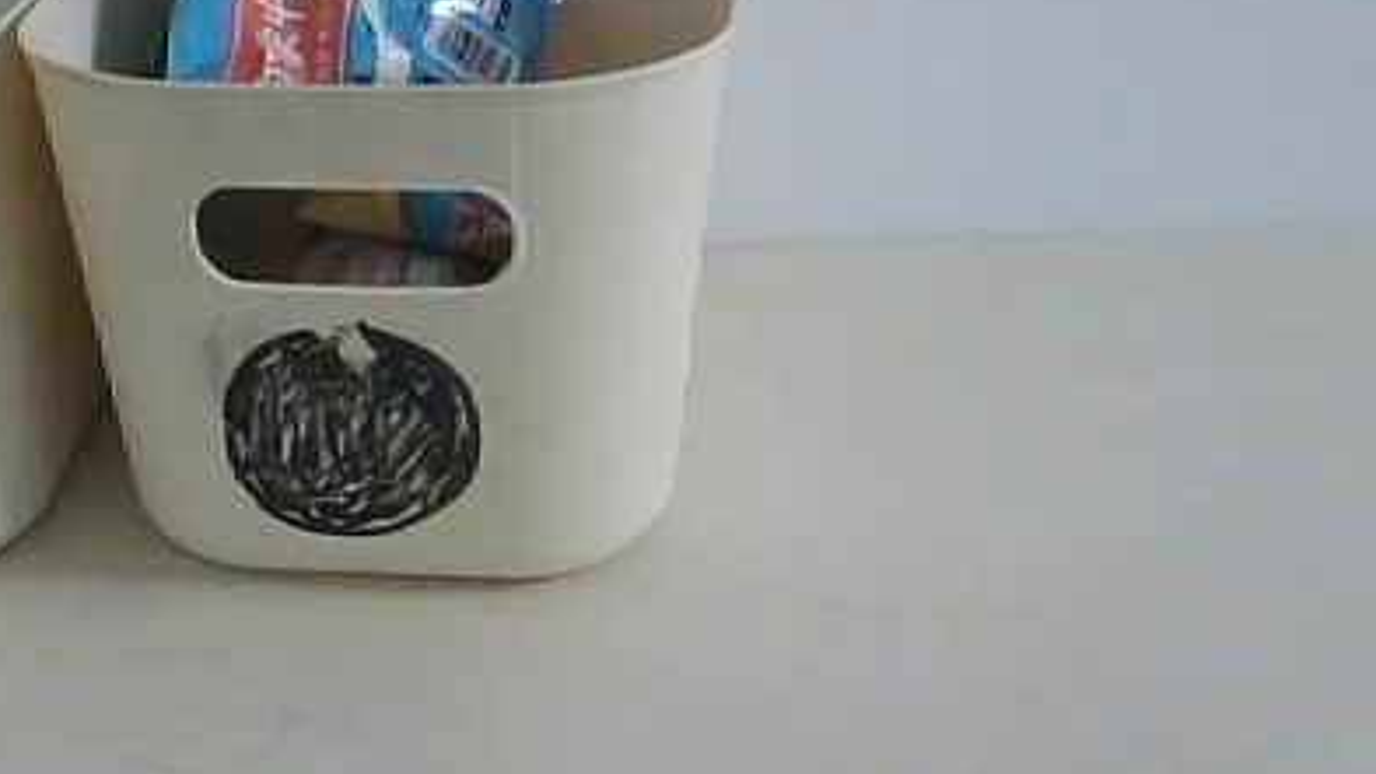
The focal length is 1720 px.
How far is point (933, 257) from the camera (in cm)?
65.2
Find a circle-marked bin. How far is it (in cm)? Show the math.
Position in the image: (488, 432)
Opposite edges: (75, 220), (702, 220)
Apparent size = 702 - 75 = 627 px
Physical size ~ 15.5 cm
Depth = focal length * physical size / apparent size = 1720 * 15.5 / 627 = 42.5 cm
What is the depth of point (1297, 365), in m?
0.574
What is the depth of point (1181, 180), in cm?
64.5
